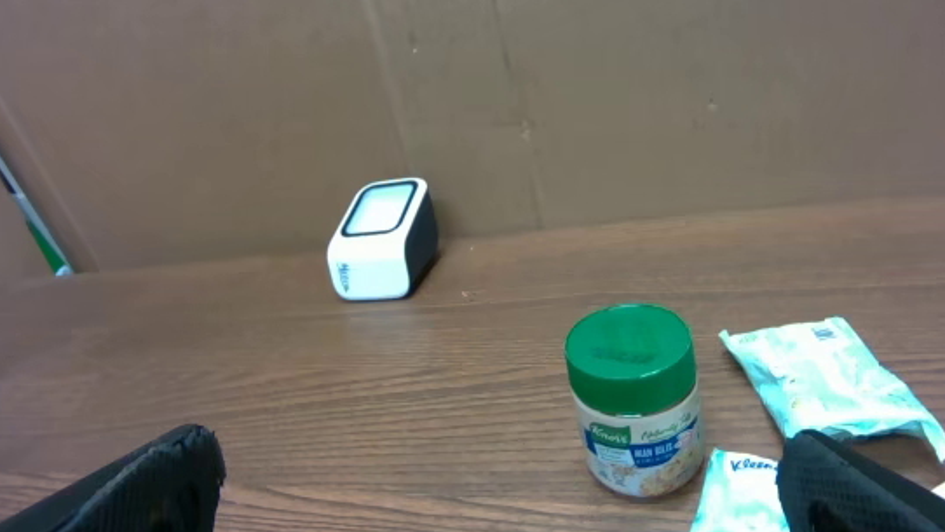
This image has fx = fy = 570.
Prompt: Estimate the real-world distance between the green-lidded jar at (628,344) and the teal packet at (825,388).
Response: I get 11.8 centimetres.

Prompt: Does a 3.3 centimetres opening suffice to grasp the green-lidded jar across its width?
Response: no

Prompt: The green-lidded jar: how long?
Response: Roughly 10.0 centimetres at its longest.

